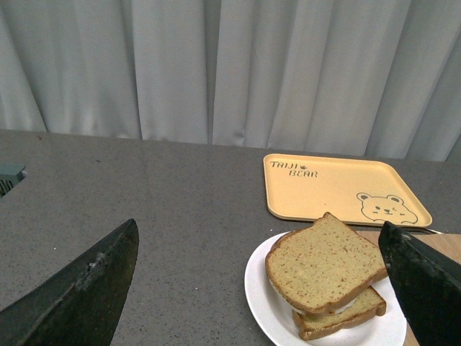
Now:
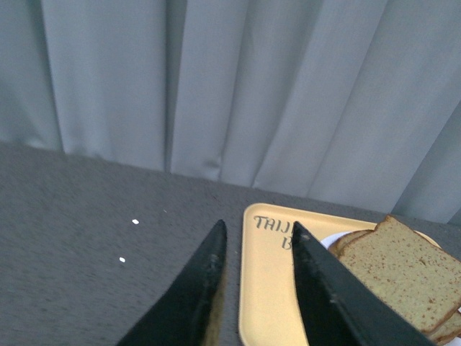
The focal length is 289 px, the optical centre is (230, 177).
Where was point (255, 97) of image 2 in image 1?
[262, 87]
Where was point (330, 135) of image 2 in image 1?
[311, 105]
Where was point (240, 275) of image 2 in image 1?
[265, 188]
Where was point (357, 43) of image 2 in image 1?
[317, 47]
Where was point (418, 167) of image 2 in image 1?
[376, 120]
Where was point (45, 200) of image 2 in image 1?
[143, 164]
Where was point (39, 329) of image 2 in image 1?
[166, 212]
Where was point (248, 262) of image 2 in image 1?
[269, 183]
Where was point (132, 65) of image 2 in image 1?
[186, 77]
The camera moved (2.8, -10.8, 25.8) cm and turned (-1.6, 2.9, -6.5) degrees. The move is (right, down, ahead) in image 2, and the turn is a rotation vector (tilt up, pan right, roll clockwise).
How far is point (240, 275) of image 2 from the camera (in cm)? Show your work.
In image 1: (265, 188)
Lens distortion: small
Corrected for the turn = (265, 188) rotated by (1.6, -2.9, 6.5) degrees = (249, 183)
Disparity in y = 183 - 275 = -92 px
Pixels from centre = 183 - 177 = 6 px
Depth = (focal length · move down - pixels from centre · move ahead) / disparity = (289 · (-10.8) - 6 · 25.8) / (-92) = (-3121.2 - 154.8) / (-92) = -3276 / (-92) = 35.6 cm
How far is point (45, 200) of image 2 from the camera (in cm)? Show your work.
In image 1: (143, 164)
Lens distortion: small
Corrected for the turn = (143, 164) rotated by (1.6, -2.9, 6.5) degrees = (129, 145)
Disparity in x = 129 - 45 = 84 px
Pixels from centre = 129 - 230 = -101 px
Depth = (focal length · move right - pixels from centre · move ahead) / disparity = (289 · 2.8 - (-101) · 25.8) / 84 = (809.2 - (-2605.8)) / 84 = 3415 / 84 = 40.7 cm
